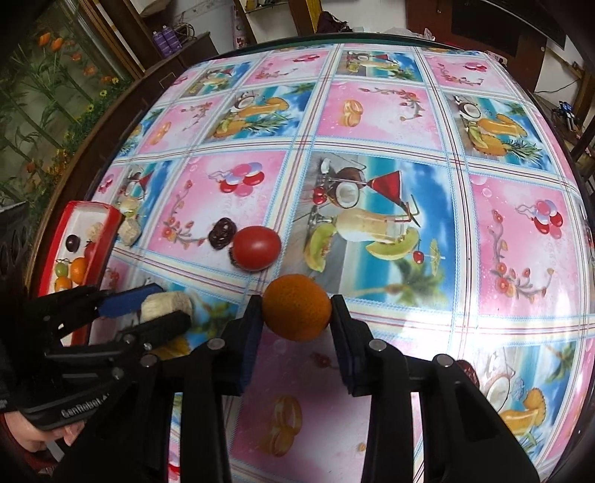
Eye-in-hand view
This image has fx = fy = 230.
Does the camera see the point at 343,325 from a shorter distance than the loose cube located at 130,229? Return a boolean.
true
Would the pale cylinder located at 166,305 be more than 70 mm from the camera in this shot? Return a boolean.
true
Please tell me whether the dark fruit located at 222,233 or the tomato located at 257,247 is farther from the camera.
the dark fruit
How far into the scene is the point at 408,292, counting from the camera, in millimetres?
~132 mm
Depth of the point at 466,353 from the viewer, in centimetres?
~10.4 cm
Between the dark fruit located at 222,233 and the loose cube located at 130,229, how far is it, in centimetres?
~12.1 cm
